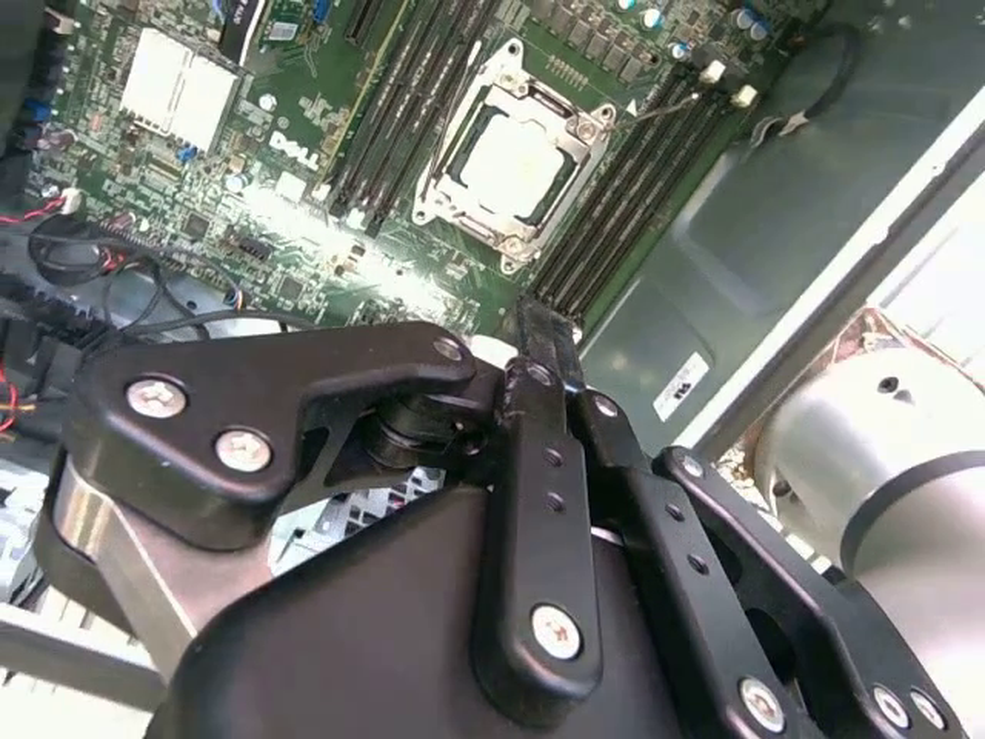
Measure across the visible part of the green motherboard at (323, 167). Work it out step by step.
Physical size ≈ 35.5 cm
Endpoints: (36, 167), (708, 167)
Size in the image = 708 − 36 = 672 px
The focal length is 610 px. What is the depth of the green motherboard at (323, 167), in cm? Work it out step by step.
Depth = focal length × physical size / size in the image = 610 × 35.5 / 672 = 32.2 cm
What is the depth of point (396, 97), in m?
0.302
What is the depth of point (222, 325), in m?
0.375
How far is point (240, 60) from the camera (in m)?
0.236
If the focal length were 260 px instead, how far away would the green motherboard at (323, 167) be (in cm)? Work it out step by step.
Depth = focal length × physical size / size in the image = 260 × 35.5 / 672 = 13.7 cm
